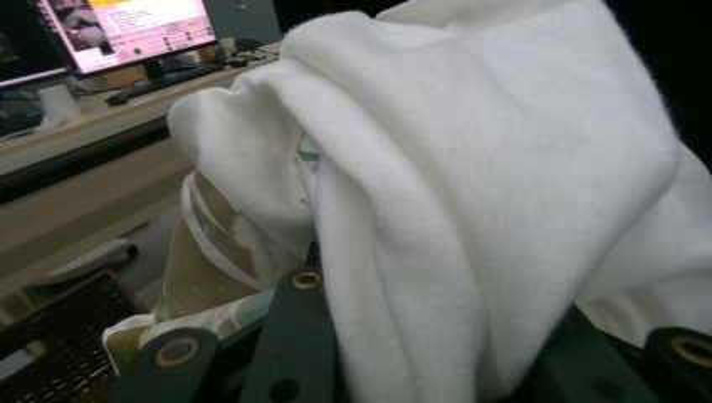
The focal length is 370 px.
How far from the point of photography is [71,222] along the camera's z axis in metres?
1.20

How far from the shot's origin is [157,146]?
134.6 cm

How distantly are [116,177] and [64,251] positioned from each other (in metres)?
0.29

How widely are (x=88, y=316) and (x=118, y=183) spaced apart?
41.36 inches

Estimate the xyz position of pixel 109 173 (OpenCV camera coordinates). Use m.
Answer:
(-0.853, -0.097, 1.254)

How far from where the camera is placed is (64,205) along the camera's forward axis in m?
1.18

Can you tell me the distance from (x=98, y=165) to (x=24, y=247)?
0.32 m

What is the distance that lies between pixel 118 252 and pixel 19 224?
573mm

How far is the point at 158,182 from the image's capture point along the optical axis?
4.508ft

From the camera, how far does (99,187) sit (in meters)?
1.24

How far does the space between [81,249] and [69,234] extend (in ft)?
0.21

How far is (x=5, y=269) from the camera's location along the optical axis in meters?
1.09

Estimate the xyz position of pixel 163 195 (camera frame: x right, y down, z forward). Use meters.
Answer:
(-0.741, -0.024, 1.397)

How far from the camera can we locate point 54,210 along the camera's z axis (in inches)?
45.62

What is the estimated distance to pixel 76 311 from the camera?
0.39 meters

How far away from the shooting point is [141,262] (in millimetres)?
1626

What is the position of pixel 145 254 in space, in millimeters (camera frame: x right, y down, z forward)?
(-979, 244, 1682)
